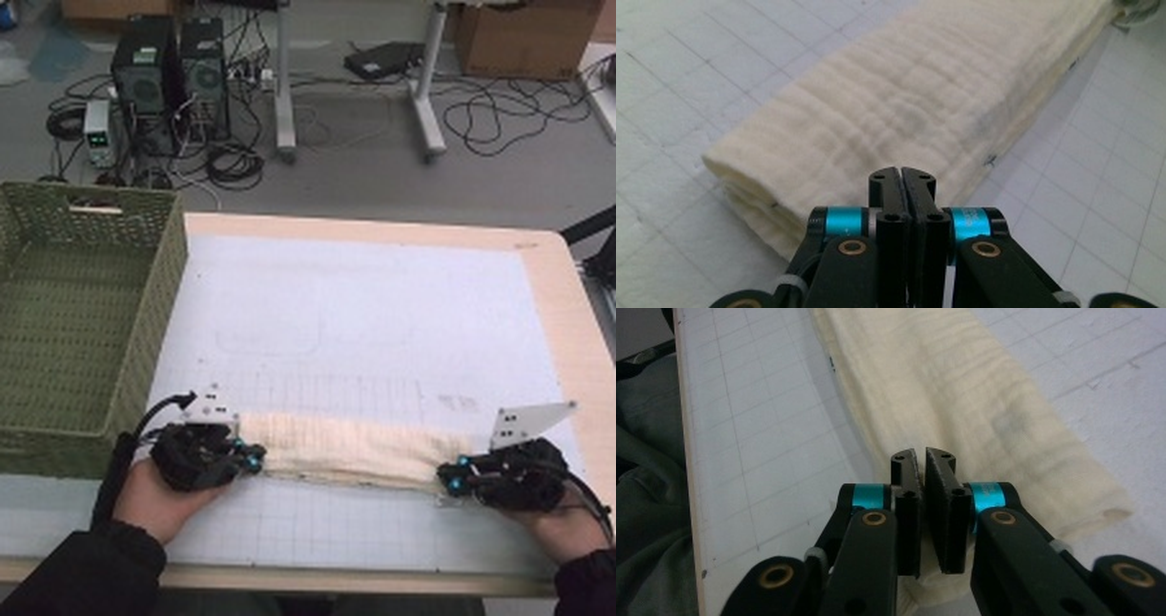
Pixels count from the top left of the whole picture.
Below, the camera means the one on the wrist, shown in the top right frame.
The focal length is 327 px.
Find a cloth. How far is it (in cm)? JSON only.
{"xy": [909, 96], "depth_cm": 11.9}
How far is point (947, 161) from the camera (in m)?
0.115
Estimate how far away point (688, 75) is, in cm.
13.6
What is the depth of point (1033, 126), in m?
0.161
